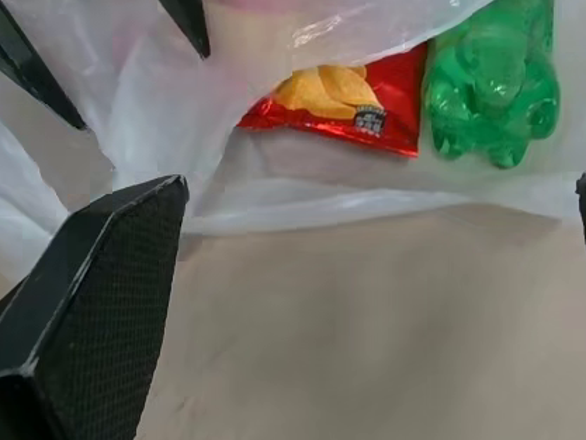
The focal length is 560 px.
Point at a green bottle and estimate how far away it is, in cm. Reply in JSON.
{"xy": [492, 86], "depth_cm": 23.3}
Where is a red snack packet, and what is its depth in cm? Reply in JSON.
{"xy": [367, 106], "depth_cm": 24.4}
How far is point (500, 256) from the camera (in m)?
0.22
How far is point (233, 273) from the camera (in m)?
0.21
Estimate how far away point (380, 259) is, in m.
0.21
